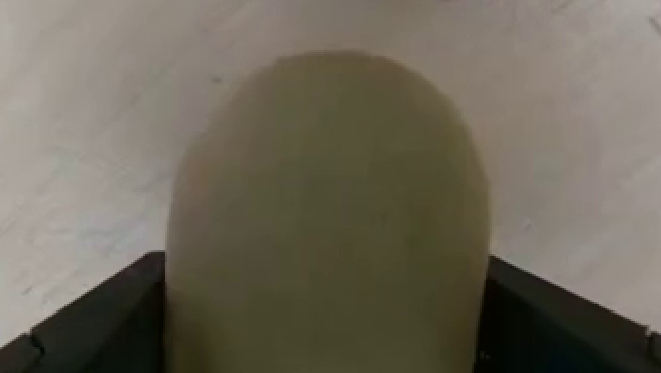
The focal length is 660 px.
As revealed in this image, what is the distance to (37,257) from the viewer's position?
0.131 m

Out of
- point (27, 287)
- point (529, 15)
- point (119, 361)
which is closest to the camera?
point (119, 361)

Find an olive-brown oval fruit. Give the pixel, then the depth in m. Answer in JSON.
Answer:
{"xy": [325, 273], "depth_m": 0.083}

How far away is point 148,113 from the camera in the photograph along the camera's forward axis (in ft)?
0.394

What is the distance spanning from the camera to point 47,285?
0.133 meters

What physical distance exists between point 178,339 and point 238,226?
1.9cm

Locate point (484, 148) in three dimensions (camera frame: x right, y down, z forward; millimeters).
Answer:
(27, -7, 121)

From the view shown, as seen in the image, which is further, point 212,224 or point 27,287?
point 27,287

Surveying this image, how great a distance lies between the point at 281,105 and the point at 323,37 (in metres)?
0.034

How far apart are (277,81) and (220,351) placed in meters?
0.037

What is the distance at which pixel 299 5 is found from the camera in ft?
0.371

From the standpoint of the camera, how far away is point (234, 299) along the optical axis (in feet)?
0.274

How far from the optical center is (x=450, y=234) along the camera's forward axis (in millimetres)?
87

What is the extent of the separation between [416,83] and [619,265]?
0.204ft

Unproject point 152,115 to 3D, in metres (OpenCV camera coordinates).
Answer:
(-0.034, -0.013, 0.120)

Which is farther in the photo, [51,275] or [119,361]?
[51,275]

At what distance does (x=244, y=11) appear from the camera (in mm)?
114

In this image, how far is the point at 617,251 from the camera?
12.7cm
